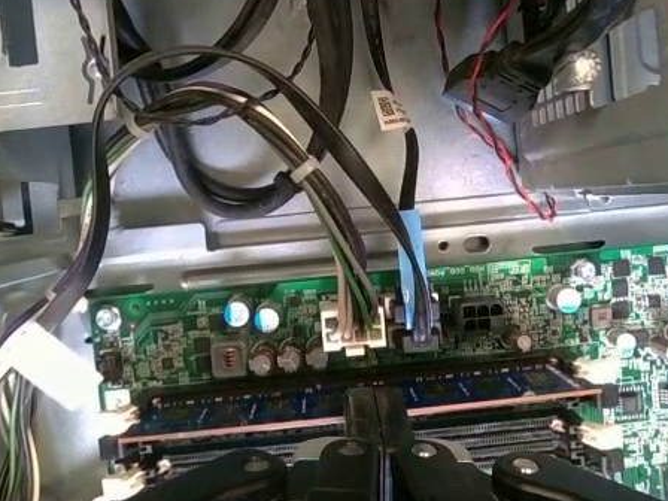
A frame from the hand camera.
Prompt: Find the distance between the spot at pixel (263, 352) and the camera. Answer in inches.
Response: approximately 7.3 inches

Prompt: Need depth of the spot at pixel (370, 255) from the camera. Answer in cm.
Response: approximately 20.0 centimetres

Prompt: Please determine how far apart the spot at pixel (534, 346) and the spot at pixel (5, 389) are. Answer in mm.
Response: approximately 172 millimetres

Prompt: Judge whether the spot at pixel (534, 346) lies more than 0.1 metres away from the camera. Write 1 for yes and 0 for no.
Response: 1

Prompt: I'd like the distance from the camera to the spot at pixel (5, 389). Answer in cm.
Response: approximately 18.7 centimetres

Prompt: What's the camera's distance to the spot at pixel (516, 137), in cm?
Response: approximately 20.1 centimetres

